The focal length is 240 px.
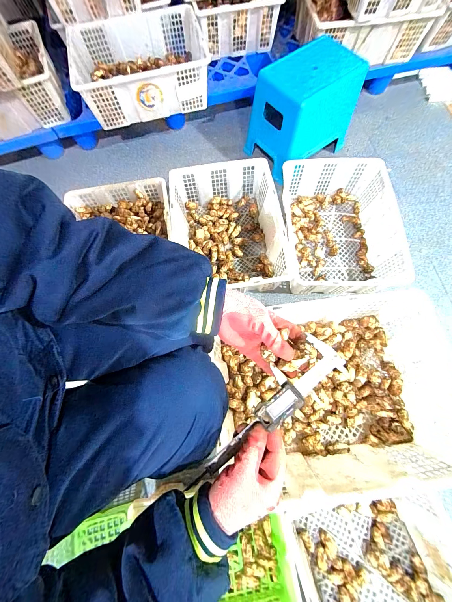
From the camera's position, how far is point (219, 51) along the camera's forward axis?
3.315 ft

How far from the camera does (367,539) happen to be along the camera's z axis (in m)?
0.616

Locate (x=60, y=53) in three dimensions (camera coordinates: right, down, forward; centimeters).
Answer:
(-83.0, -124.3, 119.2)

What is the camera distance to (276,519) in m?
0.517

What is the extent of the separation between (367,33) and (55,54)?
4.743ft

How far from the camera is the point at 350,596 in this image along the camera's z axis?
575mm

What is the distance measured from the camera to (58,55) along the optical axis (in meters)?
1.206

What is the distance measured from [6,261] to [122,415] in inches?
8.40

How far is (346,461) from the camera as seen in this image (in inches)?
20.09

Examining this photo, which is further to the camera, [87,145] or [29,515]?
[87,145]

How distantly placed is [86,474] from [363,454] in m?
0.535

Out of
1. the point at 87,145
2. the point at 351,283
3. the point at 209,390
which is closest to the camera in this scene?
the point at 209,390

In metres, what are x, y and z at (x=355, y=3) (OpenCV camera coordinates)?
(0.456, -1.052, 0.840)

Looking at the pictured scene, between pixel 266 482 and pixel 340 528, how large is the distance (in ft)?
1.927

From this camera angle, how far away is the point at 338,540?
2.030 feet

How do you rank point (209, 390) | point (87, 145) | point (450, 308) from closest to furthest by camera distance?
point (209, 390) < point (450, 308) < point (87, 145)

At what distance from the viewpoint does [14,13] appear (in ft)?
3.696

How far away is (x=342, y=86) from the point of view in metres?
0.785

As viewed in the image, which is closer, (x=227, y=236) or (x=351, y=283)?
(x=351, y=283)

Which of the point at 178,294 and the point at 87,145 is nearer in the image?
the point at 178,294

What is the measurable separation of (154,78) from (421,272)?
1.153 m

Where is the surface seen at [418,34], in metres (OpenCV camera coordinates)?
(0.728, -1.008, 0.898)

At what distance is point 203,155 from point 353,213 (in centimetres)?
69.6
